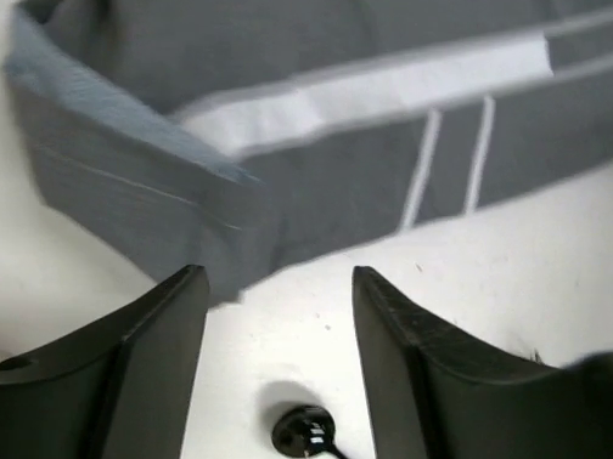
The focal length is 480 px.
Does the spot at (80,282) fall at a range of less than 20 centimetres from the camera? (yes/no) no
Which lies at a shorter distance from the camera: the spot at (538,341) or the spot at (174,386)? the spot at (174,386)
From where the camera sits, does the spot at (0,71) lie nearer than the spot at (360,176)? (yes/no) yes
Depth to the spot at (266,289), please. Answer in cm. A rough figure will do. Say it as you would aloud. twenty-nine centimetres
